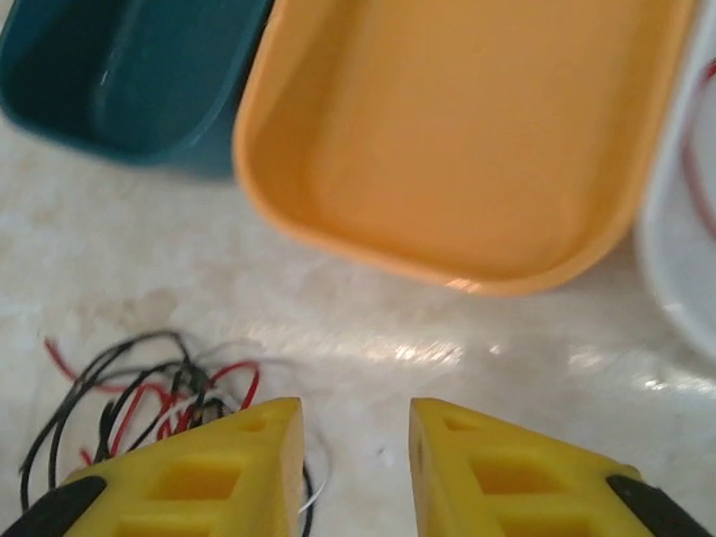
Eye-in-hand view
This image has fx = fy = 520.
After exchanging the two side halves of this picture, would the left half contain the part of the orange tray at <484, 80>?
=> yes
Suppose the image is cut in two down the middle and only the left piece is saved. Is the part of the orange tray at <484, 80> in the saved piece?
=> no
